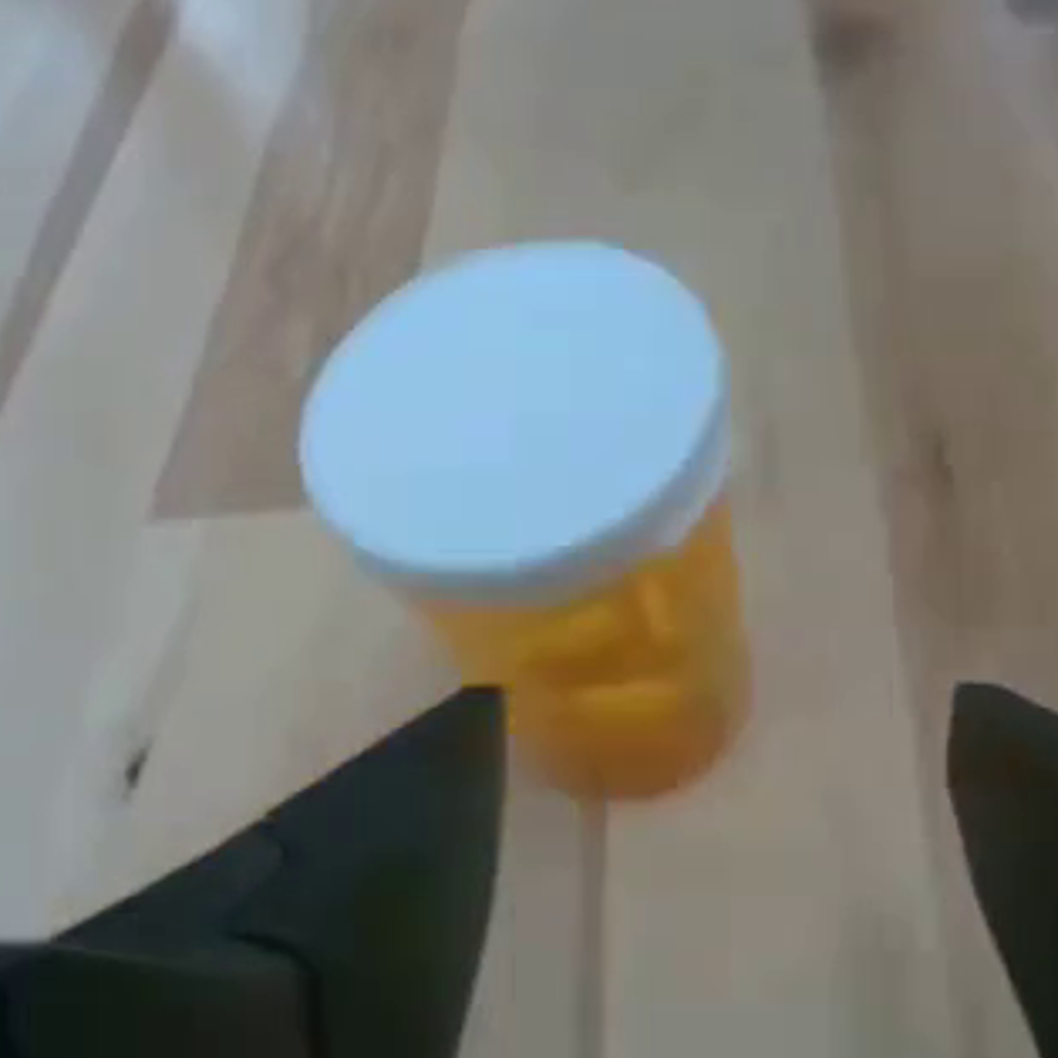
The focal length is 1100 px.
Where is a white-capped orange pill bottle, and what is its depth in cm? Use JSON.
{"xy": [513, 416], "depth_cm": 11.1}
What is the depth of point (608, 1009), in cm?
14.0
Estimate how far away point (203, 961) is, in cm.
5.6
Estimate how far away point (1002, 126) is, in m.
0.223
